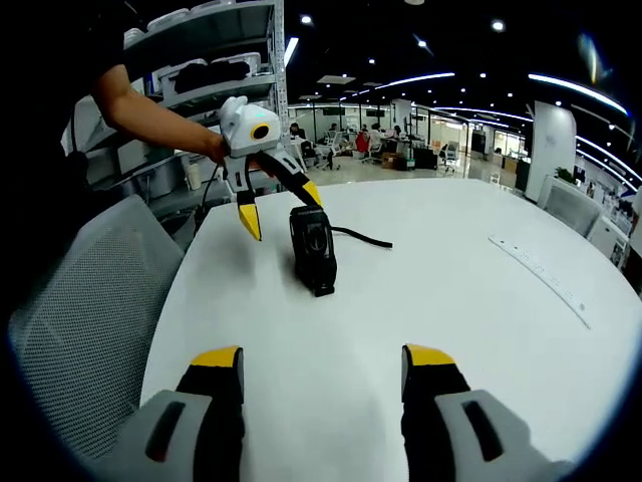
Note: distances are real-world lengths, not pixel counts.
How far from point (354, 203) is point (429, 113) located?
6.265 metres

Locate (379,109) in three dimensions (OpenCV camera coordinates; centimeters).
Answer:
(158.0, -392.8, 503.2)

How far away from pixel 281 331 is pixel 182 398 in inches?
6.18

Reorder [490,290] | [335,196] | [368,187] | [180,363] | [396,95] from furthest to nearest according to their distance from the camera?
[396,95] > [368,187] > [335,196] > [490,290] > [180,363]

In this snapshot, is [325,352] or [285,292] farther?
[285,292]

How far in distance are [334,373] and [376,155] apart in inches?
211.52

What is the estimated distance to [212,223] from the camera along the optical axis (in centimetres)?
46.0

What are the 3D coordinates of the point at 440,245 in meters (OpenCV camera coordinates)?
(0.200, -0.003, 0.327)

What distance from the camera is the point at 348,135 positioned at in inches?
207.55

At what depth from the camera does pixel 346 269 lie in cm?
28.8

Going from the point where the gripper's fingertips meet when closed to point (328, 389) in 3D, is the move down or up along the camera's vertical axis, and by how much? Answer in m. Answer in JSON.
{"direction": "down", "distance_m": 0.056}

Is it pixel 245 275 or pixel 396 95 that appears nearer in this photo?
pixel 245 275

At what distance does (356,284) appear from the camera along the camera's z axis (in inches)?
10.22

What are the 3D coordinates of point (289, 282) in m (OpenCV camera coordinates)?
(-0.045, 0.046, 0.270)

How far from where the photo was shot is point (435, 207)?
1.563 feet

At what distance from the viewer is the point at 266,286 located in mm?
264

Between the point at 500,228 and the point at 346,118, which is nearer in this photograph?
the point at 500,228

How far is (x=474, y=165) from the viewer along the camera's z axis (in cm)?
424.6

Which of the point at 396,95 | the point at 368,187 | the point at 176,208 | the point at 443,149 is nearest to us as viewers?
the point at 368,187

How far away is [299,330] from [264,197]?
1.552ft

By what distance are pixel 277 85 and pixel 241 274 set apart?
3.106ft

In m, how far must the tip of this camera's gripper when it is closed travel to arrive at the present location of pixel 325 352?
0.066

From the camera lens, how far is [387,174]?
3860 mm

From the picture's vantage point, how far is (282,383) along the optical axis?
15.4 cm

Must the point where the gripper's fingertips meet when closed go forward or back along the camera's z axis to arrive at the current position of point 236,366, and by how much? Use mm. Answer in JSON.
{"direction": "back", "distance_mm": 44}

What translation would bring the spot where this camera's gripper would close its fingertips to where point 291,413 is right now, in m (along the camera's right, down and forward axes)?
(-0.030, 0.070, 0.004)

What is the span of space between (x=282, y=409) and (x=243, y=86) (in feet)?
3.813
